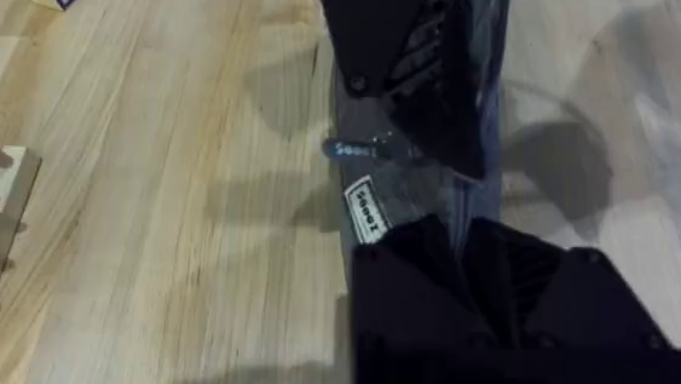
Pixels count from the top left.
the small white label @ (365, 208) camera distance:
20.3 centimetres
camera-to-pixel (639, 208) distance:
27.0 centimetres
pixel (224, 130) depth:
30.0 centimetres
